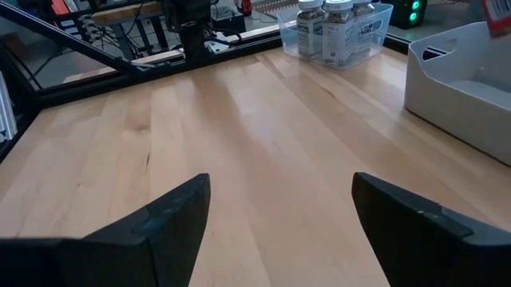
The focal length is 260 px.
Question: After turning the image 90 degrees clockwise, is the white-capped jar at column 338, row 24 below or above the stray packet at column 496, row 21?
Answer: above

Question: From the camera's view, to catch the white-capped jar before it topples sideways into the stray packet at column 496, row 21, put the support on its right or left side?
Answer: right

